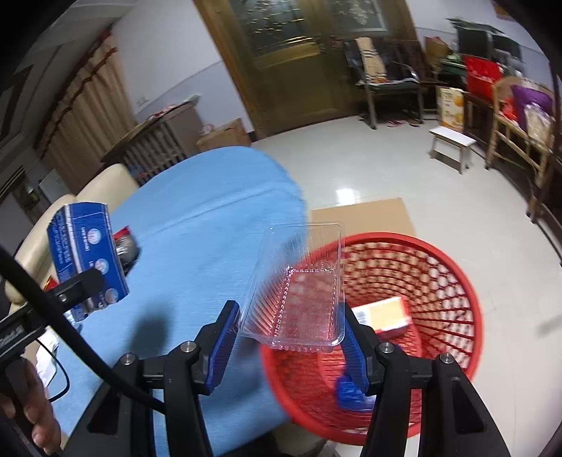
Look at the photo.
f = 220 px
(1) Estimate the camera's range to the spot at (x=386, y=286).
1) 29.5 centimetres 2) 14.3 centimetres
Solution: 1) 29.5 centimetres
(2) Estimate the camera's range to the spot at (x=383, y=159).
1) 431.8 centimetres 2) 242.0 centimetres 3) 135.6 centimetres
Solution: 3) 135.6 centimetres
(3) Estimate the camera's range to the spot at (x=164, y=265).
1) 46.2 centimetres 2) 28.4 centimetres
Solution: 2) 28.4 centimetres
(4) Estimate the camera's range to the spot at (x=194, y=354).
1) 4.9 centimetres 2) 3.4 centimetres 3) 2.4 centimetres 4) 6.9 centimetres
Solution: 4) 6.9 centimetres
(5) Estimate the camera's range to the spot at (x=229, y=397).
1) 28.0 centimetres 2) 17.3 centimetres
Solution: 2) 17.3 centimetres
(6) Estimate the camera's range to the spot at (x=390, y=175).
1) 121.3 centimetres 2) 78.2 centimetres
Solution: 1) 121.3 centimetres
